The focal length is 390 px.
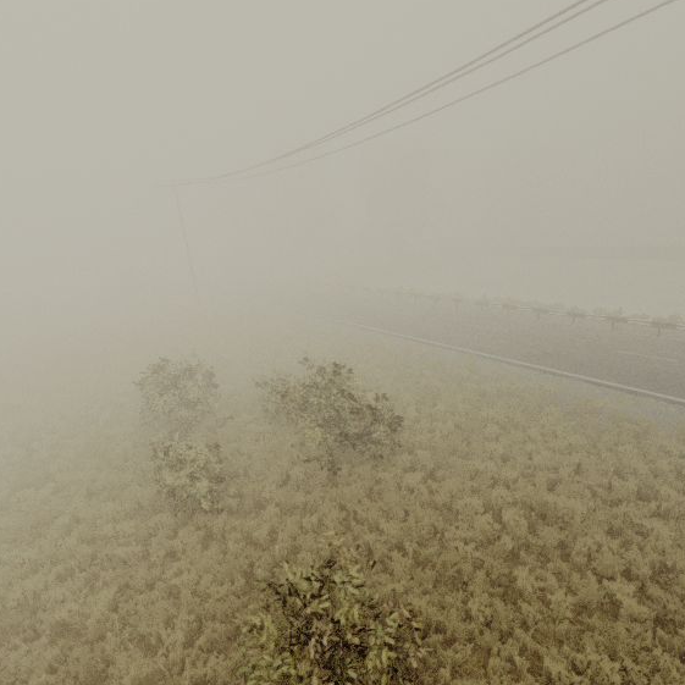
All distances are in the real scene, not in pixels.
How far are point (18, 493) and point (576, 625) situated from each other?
14794mm

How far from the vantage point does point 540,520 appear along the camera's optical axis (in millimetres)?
9971

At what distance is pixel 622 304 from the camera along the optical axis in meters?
29.6

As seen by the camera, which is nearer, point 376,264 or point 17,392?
point 17,392

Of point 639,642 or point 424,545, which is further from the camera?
point 424,545

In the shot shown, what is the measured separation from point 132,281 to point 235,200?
916 inches

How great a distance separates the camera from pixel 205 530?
10.3 m

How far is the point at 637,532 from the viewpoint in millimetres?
9584

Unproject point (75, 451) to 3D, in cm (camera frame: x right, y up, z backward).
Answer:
(-972, -392, -1382)

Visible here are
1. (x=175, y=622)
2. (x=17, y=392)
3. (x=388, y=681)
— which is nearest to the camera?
(x=388, y=681)

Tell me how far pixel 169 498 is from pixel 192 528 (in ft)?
4.33

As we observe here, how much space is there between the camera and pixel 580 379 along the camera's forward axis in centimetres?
1682

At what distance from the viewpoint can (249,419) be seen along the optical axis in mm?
15350

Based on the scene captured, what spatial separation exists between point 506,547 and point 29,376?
27183 mm

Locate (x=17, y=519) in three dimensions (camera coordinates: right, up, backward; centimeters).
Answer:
(-899, -488, -1050)

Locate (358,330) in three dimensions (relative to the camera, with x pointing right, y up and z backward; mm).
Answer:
(1037, 884, -26878)

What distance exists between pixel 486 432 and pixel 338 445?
501cm

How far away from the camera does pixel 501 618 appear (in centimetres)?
753

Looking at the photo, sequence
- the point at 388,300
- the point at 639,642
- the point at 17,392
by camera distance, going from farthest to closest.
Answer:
the point at 388,300
the point at 17,392
the point at 639,642

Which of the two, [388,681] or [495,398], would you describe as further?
[495,398]
